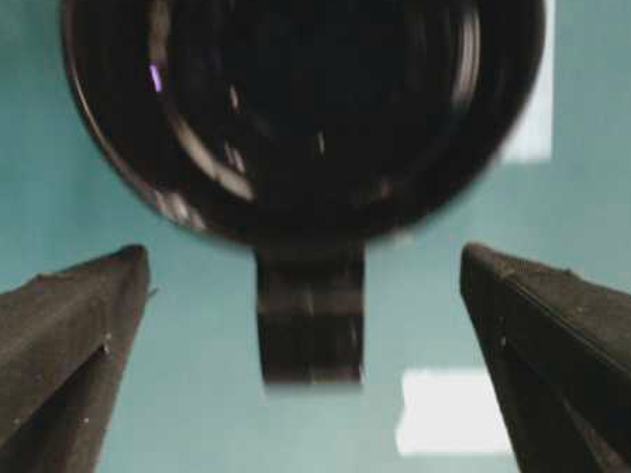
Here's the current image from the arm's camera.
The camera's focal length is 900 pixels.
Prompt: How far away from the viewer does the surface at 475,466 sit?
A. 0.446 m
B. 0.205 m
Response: B

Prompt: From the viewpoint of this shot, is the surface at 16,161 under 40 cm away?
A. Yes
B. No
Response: A

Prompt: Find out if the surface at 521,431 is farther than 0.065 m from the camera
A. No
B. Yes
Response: B

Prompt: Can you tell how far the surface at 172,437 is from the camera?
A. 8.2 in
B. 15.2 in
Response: A

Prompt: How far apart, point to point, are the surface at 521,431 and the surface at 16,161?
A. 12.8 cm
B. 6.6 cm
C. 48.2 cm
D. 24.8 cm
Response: A

